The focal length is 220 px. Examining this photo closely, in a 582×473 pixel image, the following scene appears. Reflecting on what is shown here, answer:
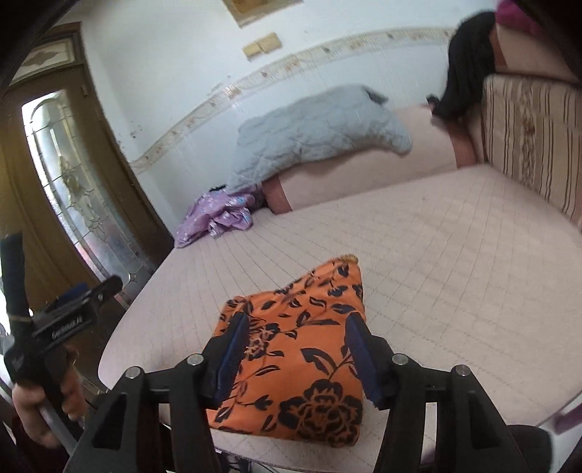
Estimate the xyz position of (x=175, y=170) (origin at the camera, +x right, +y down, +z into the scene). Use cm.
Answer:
(-71.2, -51.1, 112.6)

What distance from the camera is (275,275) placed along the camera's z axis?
484 millimetres

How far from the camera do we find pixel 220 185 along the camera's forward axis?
3.764ft

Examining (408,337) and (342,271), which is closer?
(408,337)

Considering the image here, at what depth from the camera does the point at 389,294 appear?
1.059 feet

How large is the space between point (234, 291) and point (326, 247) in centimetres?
23.3

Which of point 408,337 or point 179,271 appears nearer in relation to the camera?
point 408,337

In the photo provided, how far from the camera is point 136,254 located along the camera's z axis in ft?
3.503

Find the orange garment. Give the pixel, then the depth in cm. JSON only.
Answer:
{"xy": [301, 349], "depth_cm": 23.4}

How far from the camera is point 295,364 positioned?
0.219 meters

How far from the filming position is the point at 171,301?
1.884ft

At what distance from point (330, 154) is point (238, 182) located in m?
0.334

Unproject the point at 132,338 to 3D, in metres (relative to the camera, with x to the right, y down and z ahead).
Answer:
(-0.475, 0.242, 0.494)

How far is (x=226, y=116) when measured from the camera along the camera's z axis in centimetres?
89.8

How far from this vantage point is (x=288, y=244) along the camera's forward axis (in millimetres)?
573

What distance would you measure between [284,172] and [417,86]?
0.717 m

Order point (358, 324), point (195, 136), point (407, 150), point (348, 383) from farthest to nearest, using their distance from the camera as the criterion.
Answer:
1. point (195, 136)
2. point (407, 150)
3. point (348, 383)
4. point (358, 324)

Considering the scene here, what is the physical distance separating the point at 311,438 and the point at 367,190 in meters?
0.695
